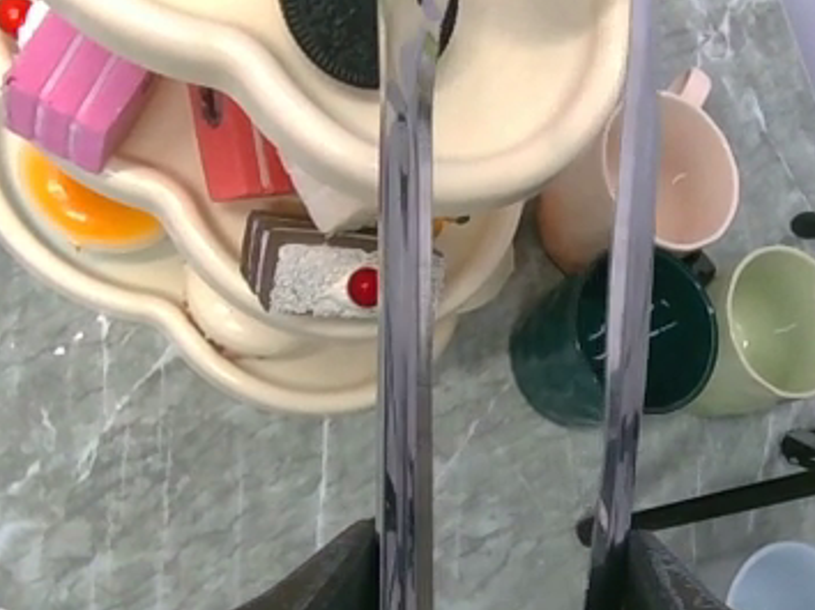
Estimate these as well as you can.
From the wrist camera view, how far is the pink mug at pixel (696, 169) from the fingertips? (in inches)
Answer:
16.1
how much further forward from the gripper tips to the light green mug at pixel (788, 323)
(in inches)
Answer:
12.3
gripper pushed 20 inches where it points... still short of the dark green mug at pixel (558, 341)? (Y/N)
Answer:
N
